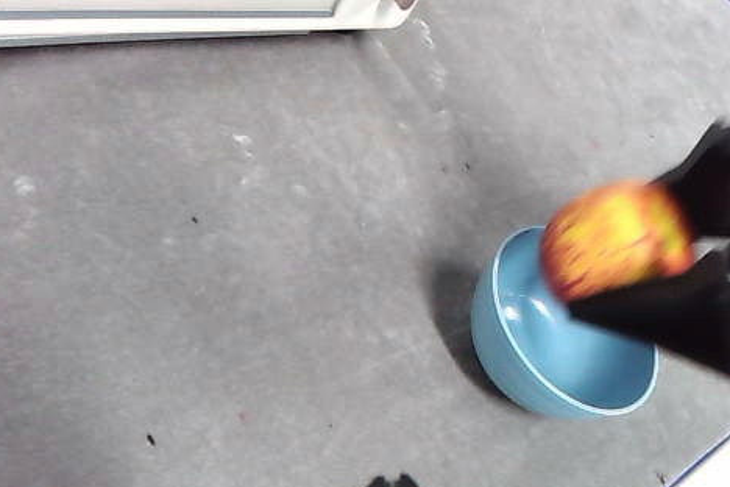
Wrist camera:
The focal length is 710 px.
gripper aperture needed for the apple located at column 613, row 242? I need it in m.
0.049 m.

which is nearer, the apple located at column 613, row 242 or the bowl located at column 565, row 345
The apple.

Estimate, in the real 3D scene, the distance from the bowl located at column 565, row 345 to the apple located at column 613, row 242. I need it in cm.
14.8 cm.

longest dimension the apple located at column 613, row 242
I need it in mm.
69 mm.

